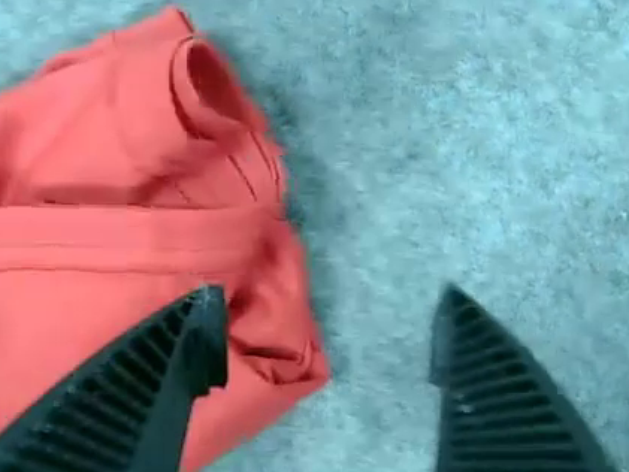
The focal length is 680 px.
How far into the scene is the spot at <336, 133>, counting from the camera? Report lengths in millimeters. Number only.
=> 212
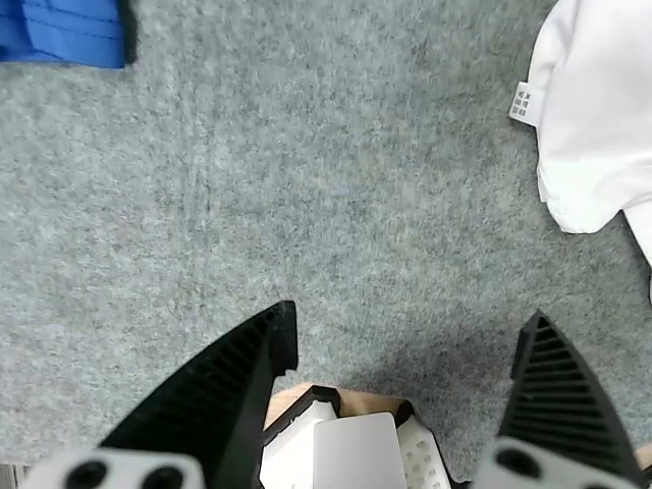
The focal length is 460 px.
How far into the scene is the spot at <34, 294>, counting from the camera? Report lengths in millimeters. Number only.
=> 233
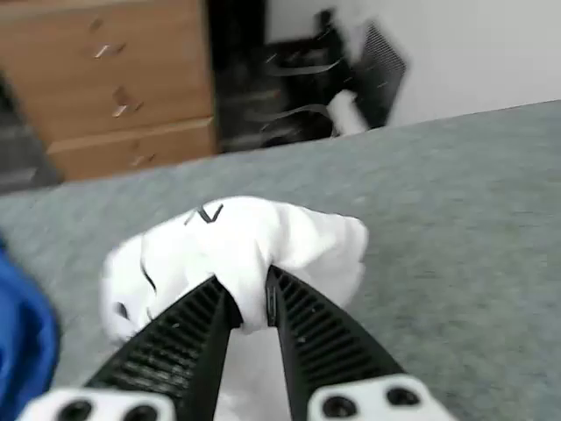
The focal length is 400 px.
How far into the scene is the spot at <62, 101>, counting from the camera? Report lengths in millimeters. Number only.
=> 1160
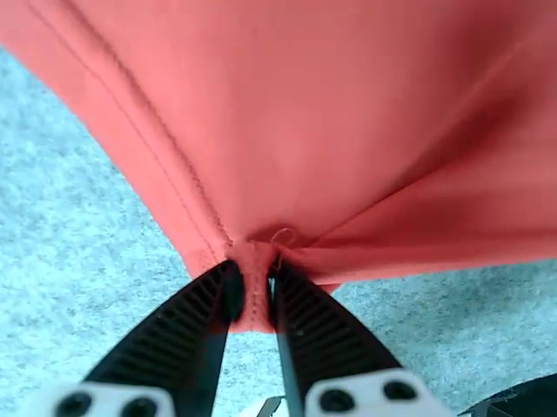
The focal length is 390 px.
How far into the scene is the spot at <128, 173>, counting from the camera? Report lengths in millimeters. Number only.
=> 123
